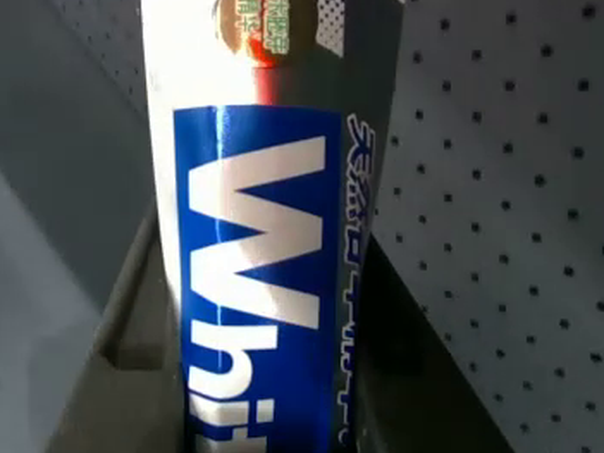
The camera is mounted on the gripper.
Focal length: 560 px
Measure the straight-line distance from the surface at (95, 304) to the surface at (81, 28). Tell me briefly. Estimated: 31.2 cm.
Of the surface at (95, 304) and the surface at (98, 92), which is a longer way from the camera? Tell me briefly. The surface at (98, 92) is deeper.
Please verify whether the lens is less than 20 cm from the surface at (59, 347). No.
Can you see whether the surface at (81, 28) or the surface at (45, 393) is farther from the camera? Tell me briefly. The more distant is the surface at (81, 28).
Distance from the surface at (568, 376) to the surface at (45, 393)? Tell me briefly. Around 34.7 cm, point to point.
